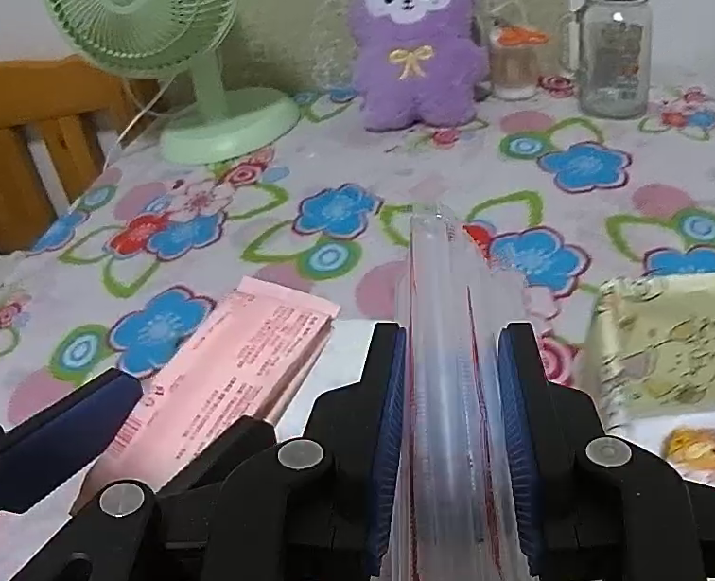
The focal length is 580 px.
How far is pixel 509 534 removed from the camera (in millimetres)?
100

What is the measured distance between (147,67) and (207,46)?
0.066 m

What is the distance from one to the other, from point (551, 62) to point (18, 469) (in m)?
0.692

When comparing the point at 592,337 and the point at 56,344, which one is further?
the point at 56,344

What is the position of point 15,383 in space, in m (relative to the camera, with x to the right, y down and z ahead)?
(-0.260, 0.079, 0.384)

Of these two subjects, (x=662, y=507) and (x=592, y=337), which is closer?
(x=662, y=507)

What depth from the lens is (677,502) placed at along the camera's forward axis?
0.066 meters

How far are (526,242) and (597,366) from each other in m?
0.221

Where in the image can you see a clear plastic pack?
(456, 398)

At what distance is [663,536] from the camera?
0.201 ft

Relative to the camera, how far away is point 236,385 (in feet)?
0.503

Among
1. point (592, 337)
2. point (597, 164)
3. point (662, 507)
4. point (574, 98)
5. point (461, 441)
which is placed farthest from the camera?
point (574, 98)

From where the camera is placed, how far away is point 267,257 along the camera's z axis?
0.455 metres

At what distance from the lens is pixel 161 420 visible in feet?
0.490

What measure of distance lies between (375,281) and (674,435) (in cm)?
23.2

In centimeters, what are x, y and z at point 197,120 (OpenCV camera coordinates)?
(-19.4, -19.2, 65.0)

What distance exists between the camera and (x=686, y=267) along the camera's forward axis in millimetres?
354

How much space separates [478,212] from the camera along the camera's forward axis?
0.451 m
